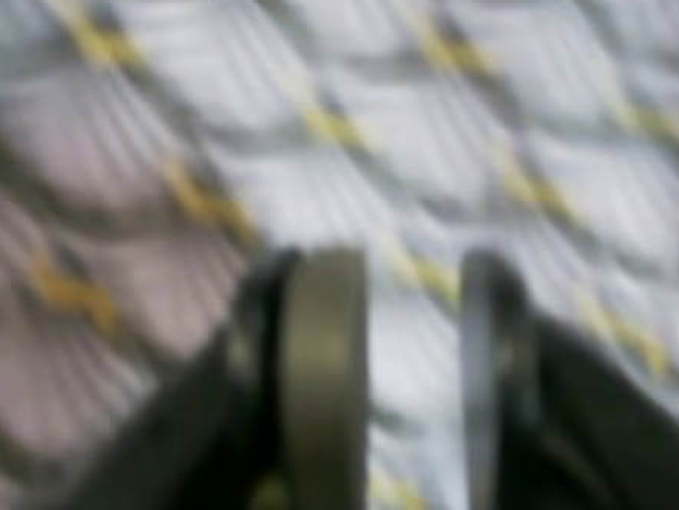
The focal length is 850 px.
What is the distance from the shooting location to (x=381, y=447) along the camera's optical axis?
0.467ft

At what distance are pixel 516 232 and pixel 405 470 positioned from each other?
47 millimetres

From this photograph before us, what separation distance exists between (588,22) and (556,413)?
0.099 meters

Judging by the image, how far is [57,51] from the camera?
0.447ft

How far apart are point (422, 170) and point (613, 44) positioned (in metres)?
0.045

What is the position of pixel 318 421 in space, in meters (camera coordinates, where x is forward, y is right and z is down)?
(0.090, -0.002, 0.018)

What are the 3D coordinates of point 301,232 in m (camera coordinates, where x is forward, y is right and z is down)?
(0.143, -0.006, -0.003)

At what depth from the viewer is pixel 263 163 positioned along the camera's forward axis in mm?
142

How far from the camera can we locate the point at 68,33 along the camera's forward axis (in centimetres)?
13.7

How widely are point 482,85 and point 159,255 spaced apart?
0.208 ft

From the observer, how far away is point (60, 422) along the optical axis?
0.429ft

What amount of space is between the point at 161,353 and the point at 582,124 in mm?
85

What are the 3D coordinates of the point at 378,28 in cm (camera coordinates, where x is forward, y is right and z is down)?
(14.9, 0.7, -3.8)

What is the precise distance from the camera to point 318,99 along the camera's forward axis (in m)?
0.146

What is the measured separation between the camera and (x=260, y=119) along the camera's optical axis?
0.143 metres

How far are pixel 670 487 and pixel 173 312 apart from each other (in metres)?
0.087

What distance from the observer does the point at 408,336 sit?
0.478 ft

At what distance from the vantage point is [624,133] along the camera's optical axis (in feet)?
0.519
